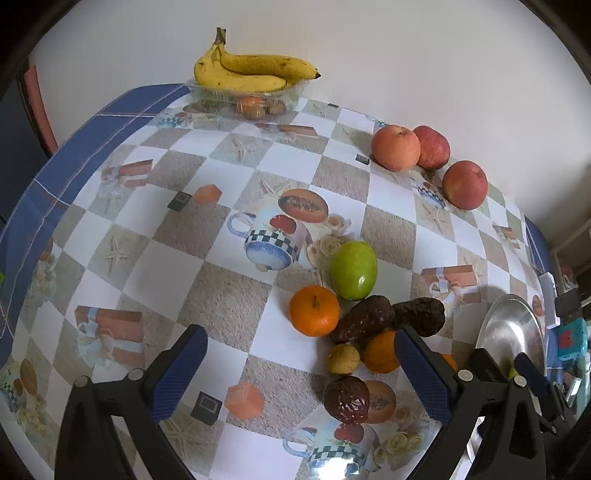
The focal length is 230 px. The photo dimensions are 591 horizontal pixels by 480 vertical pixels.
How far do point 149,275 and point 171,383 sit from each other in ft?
0.474

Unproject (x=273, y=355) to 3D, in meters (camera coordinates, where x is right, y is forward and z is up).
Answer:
(-0.020, 0.167, -0.076)

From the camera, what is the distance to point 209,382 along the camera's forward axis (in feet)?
0.485

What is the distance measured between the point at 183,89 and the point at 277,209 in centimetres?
41.3

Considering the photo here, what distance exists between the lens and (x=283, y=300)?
18.9 cm

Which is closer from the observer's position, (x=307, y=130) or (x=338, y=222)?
(x=338, y=222)

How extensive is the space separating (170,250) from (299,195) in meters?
0.145

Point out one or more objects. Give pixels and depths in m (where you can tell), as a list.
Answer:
- metal bowl [506,332]
- green fruit [353,270]: 0.175 m
- orange [313,311]: 0.158 m
- clear container [248,100]
- small yellowish fruit [342,359]: 0.153 m
- checkered tablecloth [155,236]: 0.194 m

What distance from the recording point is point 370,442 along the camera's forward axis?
14.0 centimetres

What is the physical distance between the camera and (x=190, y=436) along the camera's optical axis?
0.123 m

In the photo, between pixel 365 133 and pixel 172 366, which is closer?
pixel 172 366

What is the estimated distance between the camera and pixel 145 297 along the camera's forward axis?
0.548 ft

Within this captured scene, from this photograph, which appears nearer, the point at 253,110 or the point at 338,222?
the point at 338,222

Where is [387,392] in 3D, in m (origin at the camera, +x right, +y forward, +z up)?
(0.078, 0.164, -0.117)

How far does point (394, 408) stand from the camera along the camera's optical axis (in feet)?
0.517

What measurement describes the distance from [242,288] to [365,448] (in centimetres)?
17.9

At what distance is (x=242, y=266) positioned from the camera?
0.196 metres

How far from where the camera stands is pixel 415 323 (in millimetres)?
176
